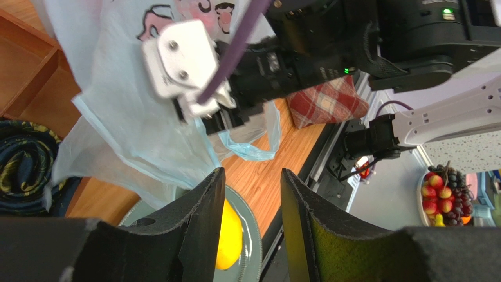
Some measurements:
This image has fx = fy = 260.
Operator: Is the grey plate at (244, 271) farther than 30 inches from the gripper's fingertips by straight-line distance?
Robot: No
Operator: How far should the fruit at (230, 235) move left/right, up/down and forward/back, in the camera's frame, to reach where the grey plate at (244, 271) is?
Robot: Right by 0.6 inches / down by 2.9 inches / forward by 2.0 inches
